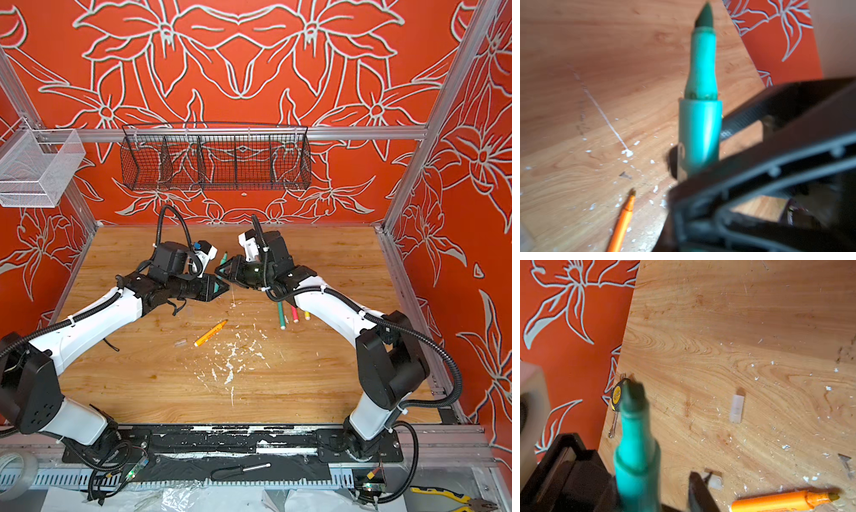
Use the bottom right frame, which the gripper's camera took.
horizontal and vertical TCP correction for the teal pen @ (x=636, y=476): left by 0.005 m / up by 0.025 m
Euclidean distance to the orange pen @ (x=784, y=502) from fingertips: 0.215 m
